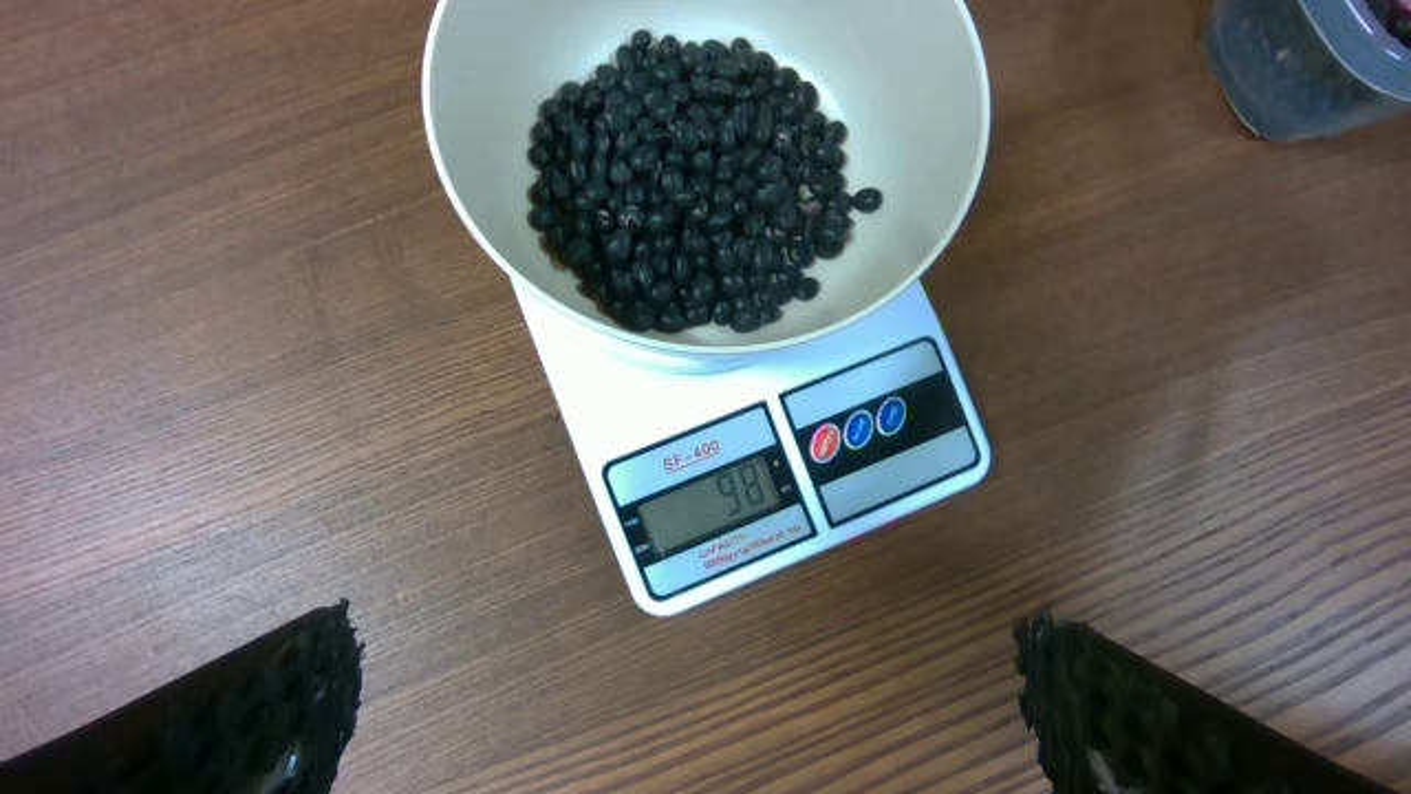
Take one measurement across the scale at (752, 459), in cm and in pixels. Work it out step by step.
Real size ≈ 15.1 cm
Opposite edges: (579, 456), (937, 318)
Apparent size = √((937 − 579)² + (456 − 318)²) = 384 px
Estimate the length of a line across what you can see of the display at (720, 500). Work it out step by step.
Real size ≈ 5.1 cm
Opposite edges: (646, 532), (770, 480)
Apparent size = √((770 − 646)² + (532 − 480)²) = 134 px
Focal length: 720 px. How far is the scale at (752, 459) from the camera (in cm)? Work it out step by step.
Distance = focal length × real size / apparent size = 720 × 15.1 / 384 = 28.3 cm
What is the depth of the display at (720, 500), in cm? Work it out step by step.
Distance = focal length × real size / apparent size = 720 × 5.1 / 134 = 27.4 cm
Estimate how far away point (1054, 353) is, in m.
0.312
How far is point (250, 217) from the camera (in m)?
0.298
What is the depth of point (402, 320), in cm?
29.4
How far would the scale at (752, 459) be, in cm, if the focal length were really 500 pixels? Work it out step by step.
Distance = focal length × real size / apparent size = 500 × 15.1 / 384 = 19.7 cm
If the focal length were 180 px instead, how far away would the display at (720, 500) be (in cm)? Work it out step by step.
Distance = focal length × real size / apparent size = 180 × 5.1 / 134 = 6.9 cm
